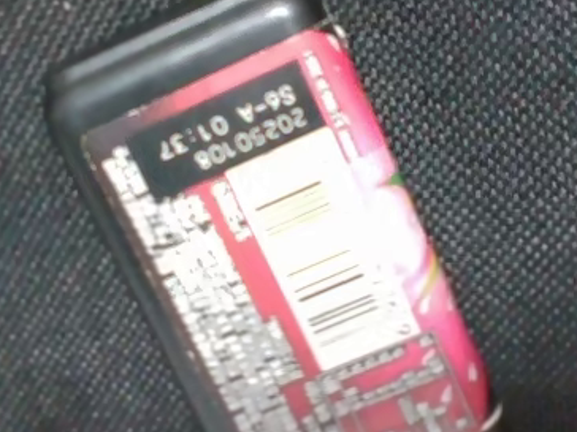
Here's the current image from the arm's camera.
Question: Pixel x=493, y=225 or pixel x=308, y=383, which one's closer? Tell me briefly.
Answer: Pixel x=308, y=383, I think.

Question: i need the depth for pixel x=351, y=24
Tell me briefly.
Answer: About 6.3in.

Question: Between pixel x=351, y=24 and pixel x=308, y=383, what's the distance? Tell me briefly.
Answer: Best guess: 2.4in.

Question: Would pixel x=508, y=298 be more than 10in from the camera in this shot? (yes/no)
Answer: No

